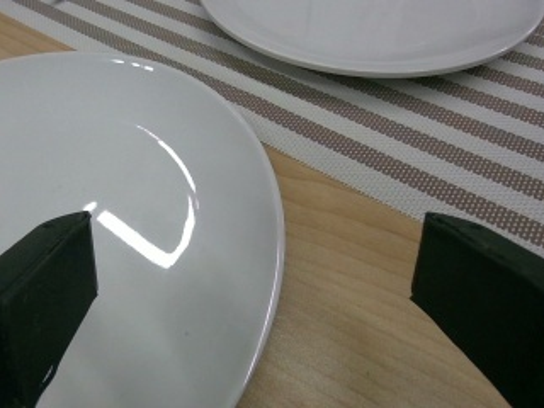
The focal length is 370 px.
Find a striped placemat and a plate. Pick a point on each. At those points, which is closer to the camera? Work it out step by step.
Striped placemat: pixel (456, 143), depth ≈ 17.0 cm
Plate: pixel (376, 38), depth ≈ 21.1 cm
Depths: 17.0 < 21.1
Answer: striped placemat
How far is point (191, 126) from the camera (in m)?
0.161
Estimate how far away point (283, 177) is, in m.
0.164
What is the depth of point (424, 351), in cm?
12.1
